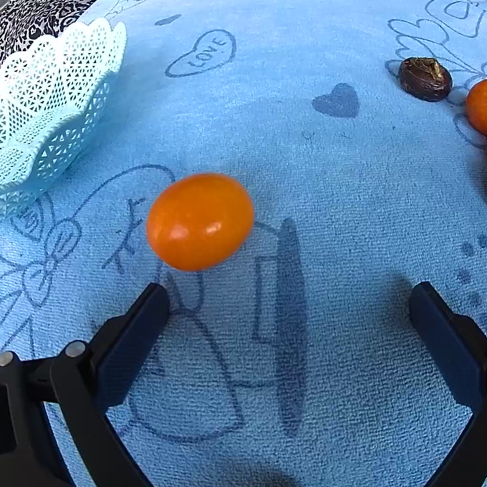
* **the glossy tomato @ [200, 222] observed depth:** 10cm.
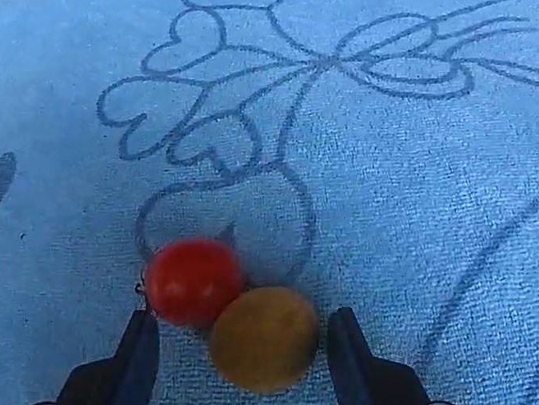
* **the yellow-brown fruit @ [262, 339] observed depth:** 11cm.
